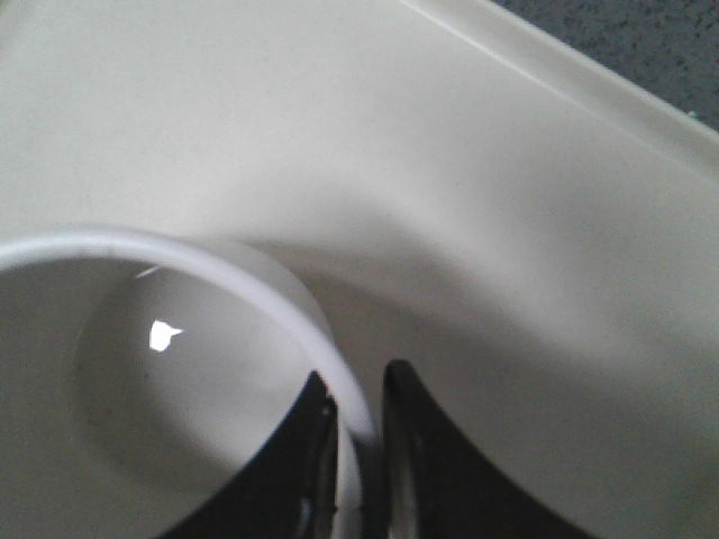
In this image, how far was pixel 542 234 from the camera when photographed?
0.17 metres

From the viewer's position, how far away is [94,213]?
7.77 inches

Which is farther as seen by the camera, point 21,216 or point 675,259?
point 21,216

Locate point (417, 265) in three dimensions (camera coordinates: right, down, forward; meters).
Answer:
(0.020, 0.003, 0.180)

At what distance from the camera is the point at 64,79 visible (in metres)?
0.20

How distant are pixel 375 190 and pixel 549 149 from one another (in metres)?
0.06

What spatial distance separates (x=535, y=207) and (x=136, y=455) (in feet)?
0.48

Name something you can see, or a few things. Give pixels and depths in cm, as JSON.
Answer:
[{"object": "thin white wall", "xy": [326, 359], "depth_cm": 10.3}]

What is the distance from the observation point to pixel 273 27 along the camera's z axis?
0.19 m

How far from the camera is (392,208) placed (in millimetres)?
183

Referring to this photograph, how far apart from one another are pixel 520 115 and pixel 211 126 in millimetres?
104

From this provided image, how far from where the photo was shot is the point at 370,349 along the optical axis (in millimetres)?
180

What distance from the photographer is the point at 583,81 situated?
0.17m

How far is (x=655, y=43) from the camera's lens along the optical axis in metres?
0.18

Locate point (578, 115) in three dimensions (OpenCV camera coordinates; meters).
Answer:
(0.070, -0.044, 0.175)

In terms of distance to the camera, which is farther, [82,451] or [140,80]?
[140,80]

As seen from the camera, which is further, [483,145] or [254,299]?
[483,145]

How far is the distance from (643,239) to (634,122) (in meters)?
0.04
